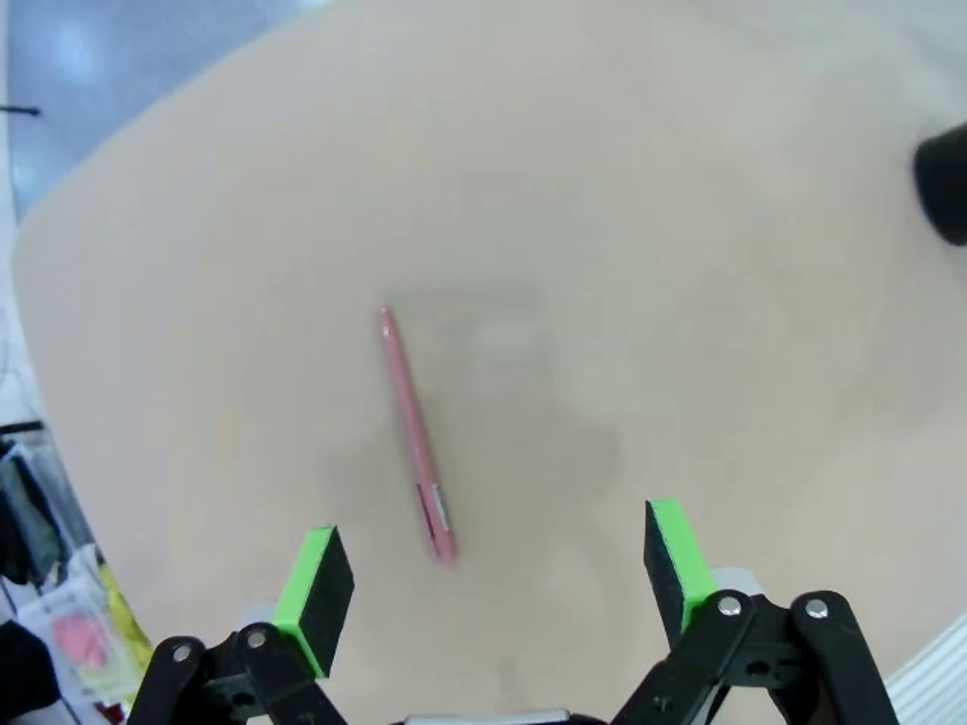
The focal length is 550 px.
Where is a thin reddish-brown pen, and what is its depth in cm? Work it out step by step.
Pixel: (416, 438)
Edges: (382, 307), (447, 560)
Size in the image = √((447 − 382)² + (560 − 307)²) = 261 px
Real size ≈ 14.4 cm
Depth = focal length × real size / size in the image = 550 × 14.4 / 261 = 30.3 cm
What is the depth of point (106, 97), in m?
1.261
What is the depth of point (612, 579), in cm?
29.6
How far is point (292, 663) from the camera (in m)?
0.090
